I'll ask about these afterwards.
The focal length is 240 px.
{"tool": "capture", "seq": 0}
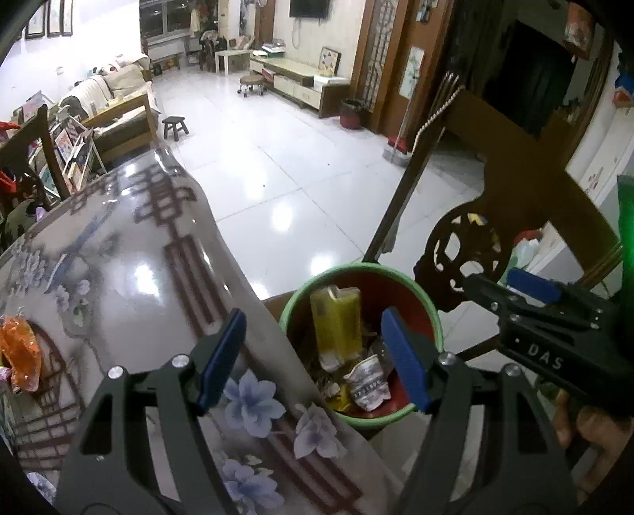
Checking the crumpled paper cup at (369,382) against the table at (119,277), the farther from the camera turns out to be the crumpled paper cup.
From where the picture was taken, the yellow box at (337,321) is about 0.3 m away.
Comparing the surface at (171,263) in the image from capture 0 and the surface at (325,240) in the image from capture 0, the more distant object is the surface at (325,240) in the image from capture 0.
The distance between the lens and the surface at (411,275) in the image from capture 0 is 1.2 m.
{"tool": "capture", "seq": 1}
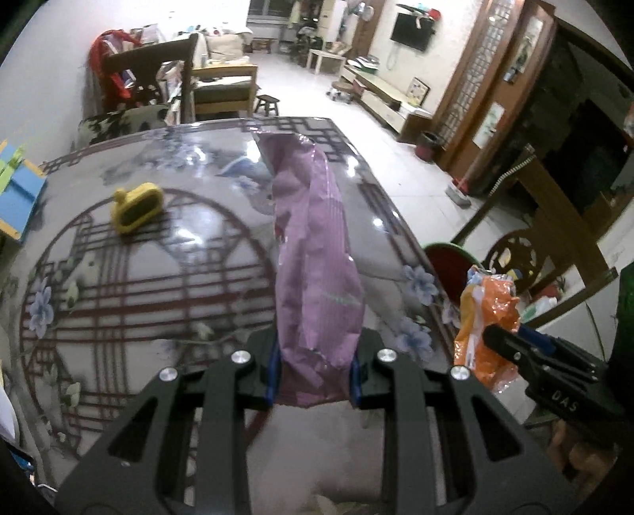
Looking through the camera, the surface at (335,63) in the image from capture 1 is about 3.5 m away.
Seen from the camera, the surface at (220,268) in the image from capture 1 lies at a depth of 0.3 m.
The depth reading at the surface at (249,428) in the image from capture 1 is 0.2 m.
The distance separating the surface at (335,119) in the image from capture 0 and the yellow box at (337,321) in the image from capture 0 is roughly 2.4 m.
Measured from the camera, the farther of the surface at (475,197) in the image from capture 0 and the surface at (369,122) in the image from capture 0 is the surface at (369,122) in the image from capture 0.
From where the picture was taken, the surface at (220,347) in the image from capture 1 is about 0.2 m away.
